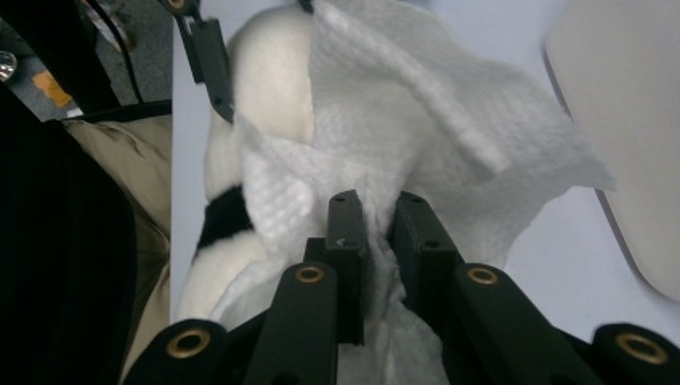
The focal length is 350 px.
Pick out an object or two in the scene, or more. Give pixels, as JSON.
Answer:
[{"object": "crumpled white wipe", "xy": [449, 135]}]

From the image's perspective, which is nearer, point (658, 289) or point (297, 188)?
point (297, 188)

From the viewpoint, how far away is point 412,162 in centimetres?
12.2

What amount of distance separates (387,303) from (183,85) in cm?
28.0

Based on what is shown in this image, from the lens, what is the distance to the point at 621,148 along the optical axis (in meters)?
0.237

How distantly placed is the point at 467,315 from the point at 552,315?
0.215 m

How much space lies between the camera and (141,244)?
0.368 meters

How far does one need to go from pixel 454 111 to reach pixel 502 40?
275 mm

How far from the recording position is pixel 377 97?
11.7 cm

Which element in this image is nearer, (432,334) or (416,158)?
(432,334)

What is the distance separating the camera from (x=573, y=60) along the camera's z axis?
270mm

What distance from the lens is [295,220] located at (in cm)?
11.4

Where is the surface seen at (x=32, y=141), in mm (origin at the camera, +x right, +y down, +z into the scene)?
(-271, -45, 305)

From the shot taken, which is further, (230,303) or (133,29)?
(133,29)

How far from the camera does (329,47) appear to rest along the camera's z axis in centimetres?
10.6

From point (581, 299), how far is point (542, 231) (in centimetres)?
5.0

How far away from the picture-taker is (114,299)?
0.325 m

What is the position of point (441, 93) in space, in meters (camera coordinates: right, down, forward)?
(0.029, -0.028, 0.098)
